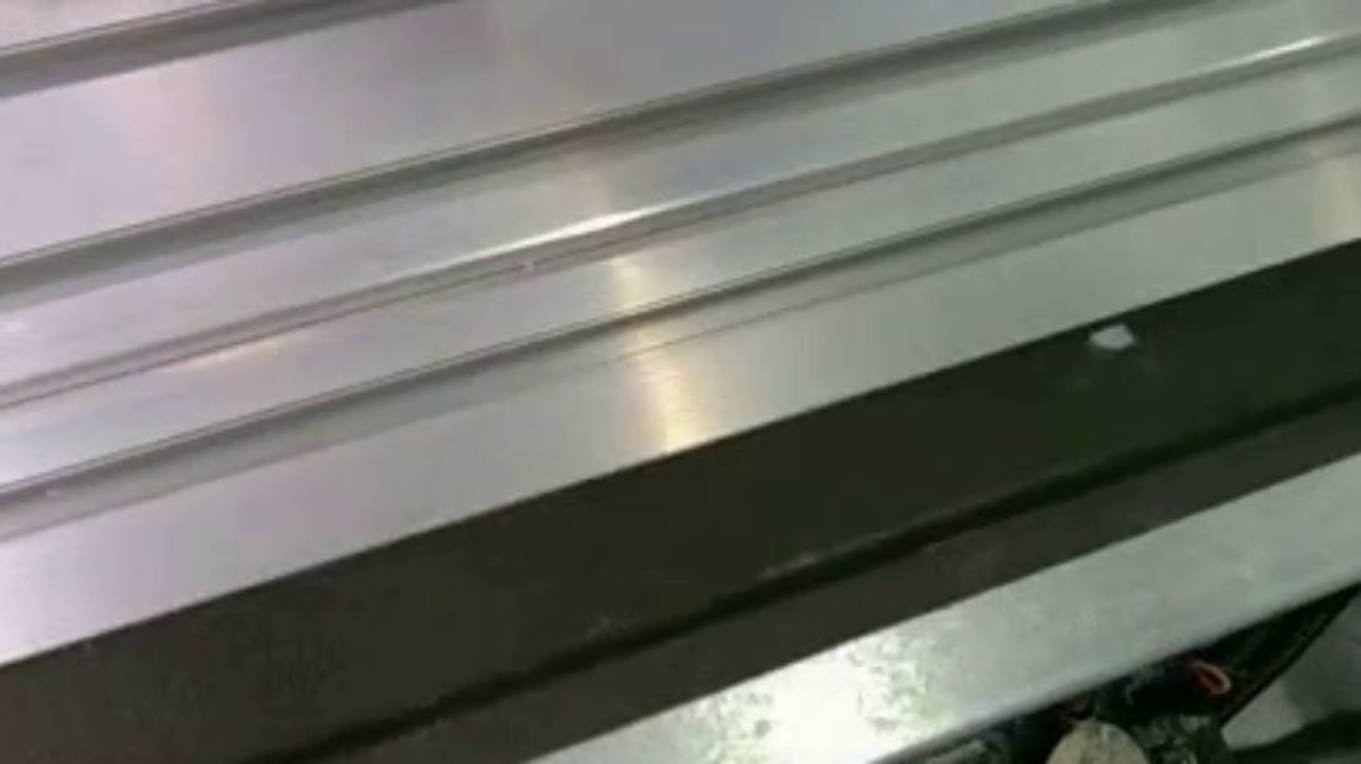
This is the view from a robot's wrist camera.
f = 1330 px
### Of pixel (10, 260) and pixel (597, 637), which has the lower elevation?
Pixel (10, 260).

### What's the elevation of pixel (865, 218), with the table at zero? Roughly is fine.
About 0 centimeters.

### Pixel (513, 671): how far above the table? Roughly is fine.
About 17 centimeters.

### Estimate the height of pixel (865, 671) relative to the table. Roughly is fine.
About 17 centimeters.

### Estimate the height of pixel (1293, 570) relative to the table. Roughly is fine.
About 17 centimeters.

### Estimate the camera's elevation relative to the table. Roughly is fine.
About 23 centimeters.

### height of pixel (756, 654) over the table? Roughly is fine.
About 17 centimeters.

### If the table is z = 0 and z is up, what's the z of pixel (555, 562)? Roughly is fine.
About 17 centimeters.

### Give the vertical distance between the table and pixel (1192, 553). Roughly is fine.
About 17 centimeters.

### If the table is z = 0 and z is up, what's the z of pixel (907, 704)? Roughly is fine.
About 17 centimeters.

